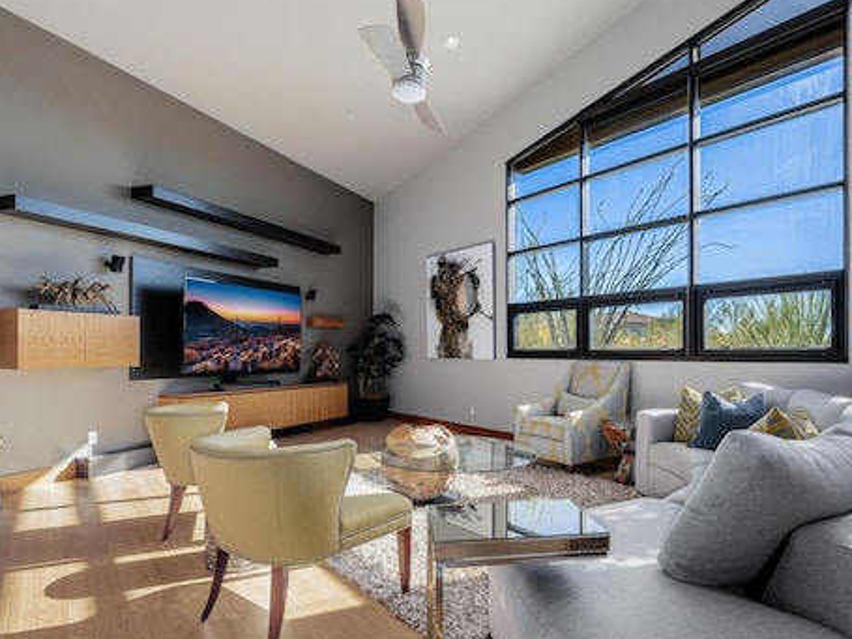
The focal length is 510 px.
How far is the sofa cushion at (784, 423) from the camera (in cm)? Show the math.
Edges: (749, 427), (819, 431)
Real size ~ 34.8 cm
Size in the image = sqrt((819 - 749)**2 + (431 - 427)**2) = 70 px
Distance = focal length * real size / size in the image = 510 * 34.8 / 70 = 253.5 cm
